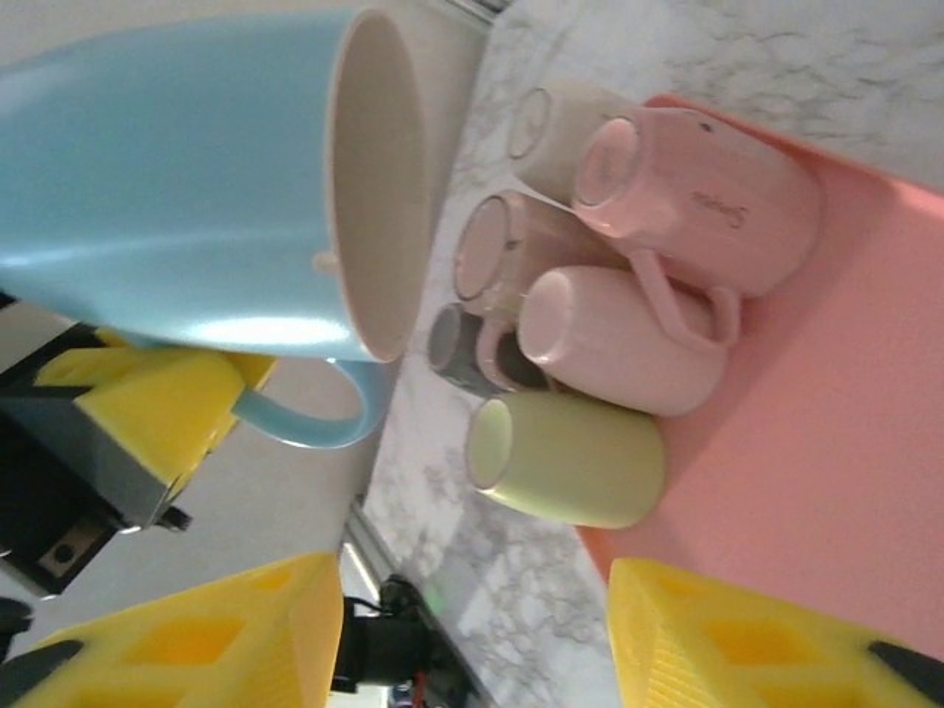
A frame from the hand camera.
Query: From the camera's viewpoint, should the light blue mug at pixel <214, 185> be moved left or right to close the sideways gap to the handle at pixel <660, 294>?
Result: right
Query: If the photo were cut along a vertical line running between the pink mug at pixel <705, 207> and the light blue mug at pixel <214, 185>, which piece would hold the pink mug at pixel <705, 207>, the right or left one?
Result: right
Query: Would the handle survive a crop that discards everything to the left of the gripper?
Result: yes
